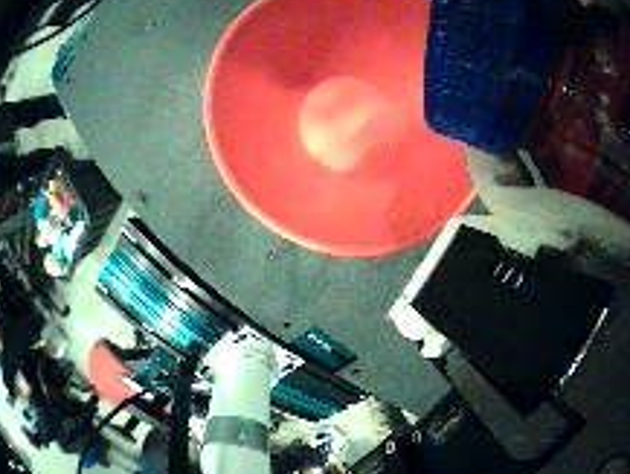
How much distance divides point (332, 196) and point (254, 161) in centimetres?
6.1

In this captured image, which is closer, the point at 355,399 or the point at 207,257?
the point at 207,257

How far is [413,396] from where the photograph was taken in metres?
0.310

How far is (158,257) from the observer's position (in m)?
0.290

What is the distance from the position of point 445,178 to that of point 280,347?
361 millimetres

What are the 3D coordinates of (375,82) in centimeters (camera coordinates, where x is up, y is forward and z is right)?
(13.5, 17.1, 4.8)

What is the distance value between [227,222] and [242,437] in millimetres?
280

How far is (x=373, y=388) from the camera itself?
294 mm

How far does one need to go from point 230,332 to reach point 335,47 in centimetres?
40.0

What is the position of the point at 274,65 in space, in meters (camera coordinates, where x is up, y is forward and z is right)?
(0.118, 0.136, -0.032)

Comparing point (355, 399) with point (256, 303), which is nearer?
point (256, 303)

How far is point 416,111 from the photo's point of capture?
0.168m

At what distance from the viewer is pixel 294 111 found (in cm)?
17.3

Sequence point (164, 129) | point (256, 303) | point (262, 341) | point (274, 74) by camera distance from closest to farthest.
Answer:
point (274, 74) < point (164, 129) < point (256, 303) < point (262, 341)

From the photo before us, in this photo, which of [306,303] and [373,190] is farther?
[306,303]

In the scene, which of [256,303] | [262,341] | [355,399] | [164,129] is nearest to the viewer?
[164,129]

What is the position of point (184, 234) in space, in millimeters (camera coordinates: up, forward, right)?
(4, 215, -131)

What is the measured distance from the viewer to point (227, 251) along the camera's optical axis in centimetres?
22.1

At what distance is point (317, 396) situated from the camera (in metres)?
0.447

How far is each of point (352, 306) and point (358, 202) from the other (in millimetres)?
131

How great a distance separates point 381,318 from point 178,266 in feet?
0.936

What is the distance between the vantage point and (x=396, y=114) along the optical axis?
17.8cm

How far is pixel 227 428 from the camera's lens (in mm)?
239
